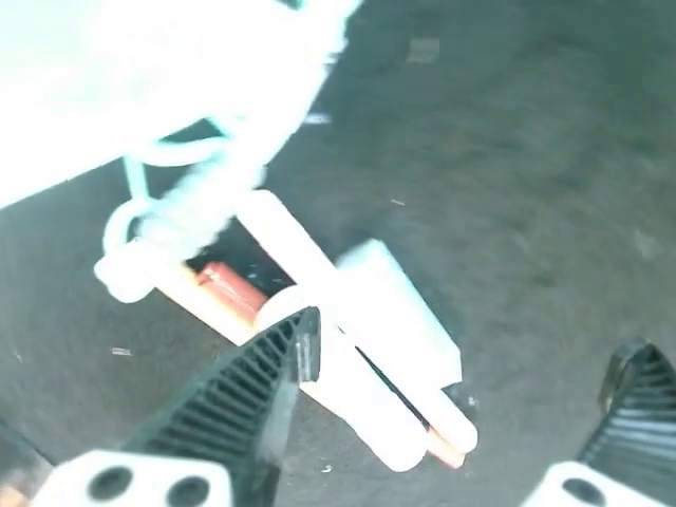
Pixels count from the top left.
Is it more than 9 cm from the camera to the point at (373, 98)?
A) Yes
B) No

A

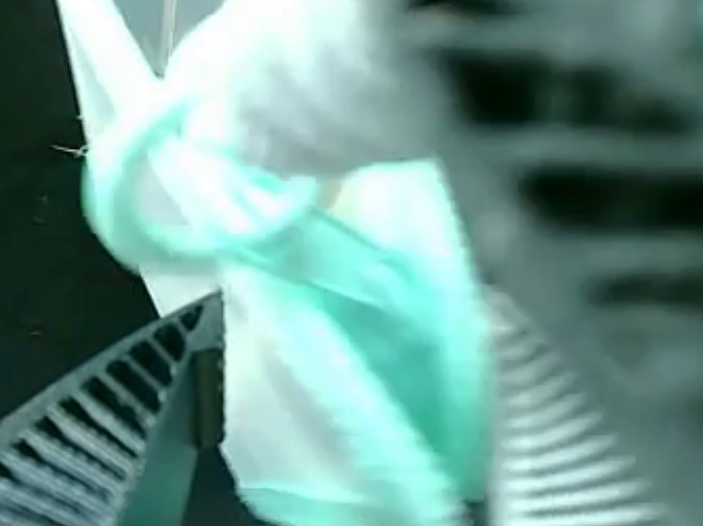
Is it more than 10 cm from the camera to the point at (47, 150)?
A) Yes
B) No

A

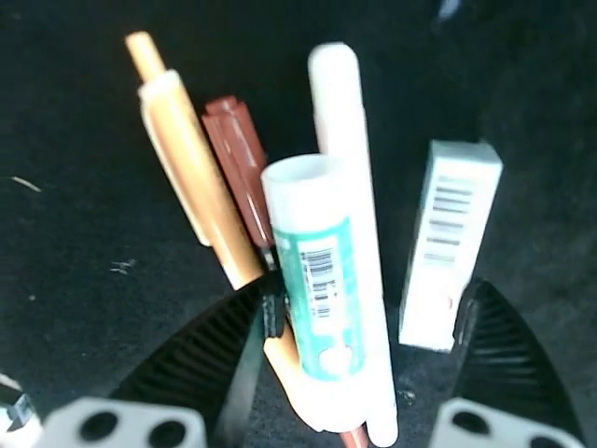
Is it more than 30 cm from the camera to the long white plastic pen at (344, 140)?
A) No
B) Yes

A

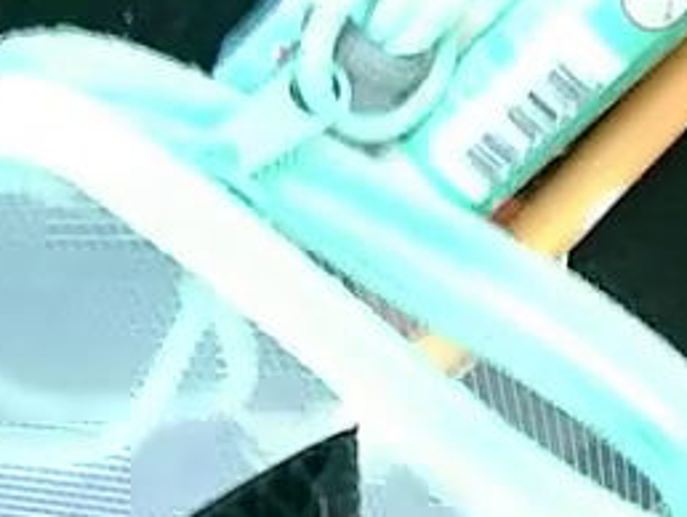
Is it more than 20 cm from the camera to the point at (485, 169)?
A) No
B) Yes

A

